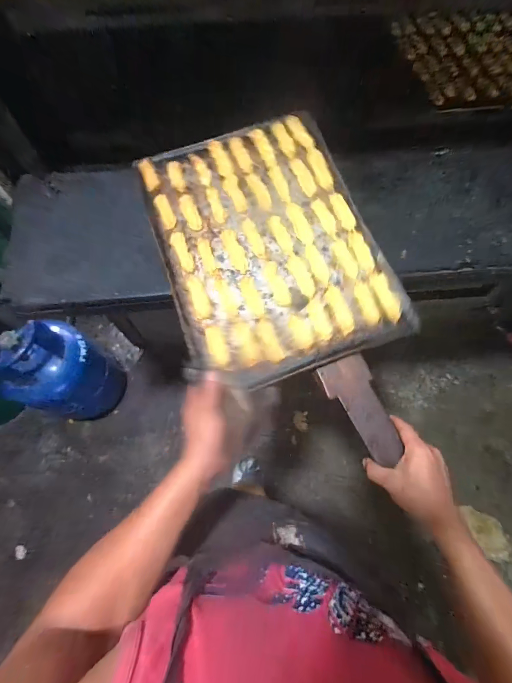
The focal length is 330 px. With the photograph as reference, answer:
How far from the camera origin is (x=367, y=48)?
0.835 metres

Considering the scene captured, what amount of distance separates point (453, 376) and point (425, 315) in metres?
0.286

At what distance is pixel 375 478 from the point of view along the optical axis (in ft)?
1.385

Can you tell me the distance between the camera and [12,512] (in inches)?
48.35

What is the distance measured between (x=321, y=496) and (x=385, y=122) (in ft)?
3.868

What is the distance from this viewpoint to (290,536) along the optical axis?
34.4 centimetres

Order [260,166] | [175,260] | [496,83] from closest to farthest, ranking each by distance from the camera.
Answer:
[175,260]
[260,166]
[496,83]

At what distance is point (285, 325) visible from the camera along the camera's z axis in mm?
489

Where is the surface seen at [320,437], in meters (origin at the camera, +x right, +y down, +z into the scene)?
(0.254, 0.373, 1.242)

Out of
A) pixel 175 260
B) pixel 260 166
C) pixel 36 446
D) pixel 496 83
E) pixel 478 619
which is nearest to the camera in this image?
pixel 478 619

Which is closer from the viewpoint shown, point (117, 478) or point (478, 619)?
point (478, 619)

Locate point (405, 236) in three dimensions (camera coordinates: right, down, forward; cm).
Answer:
(27.8, -19.3, 60.4)

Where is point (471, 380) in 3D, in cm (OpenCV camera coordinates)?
(89.2, 16.2, 132.0)

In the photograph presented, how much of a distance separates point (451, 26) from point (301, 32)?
1.180 feet

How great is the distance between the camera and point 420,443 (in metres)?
0.410

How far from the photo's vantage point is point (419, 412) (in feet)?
4.402

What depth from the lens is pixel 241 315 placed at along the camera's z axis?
498 mm

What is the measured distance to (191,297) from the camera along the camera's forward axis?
0.503 meters

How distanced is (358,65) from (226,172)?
1.955 feet

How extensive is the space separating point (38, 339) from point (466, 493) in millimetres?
1676

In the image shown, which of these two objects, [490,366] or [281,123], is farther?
[490,366]

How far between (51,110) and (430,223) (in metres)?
0.709

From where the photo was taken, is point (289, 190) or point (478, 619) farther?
point (289, 190)
